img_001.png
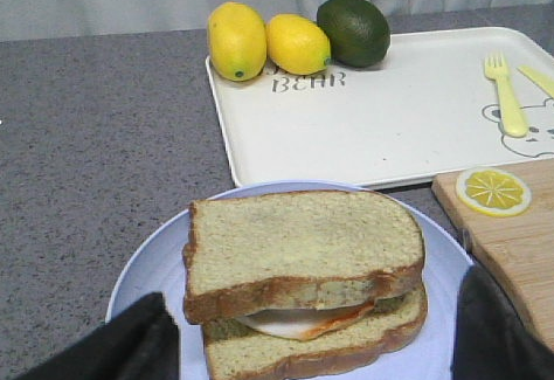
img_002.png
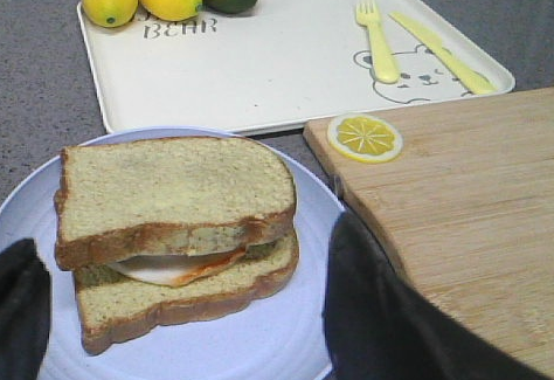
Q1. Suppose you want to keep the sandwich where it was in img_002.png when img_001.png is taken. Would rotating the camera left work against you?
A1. yes

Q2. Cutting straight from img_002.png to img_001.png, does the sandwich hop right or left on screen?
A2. right

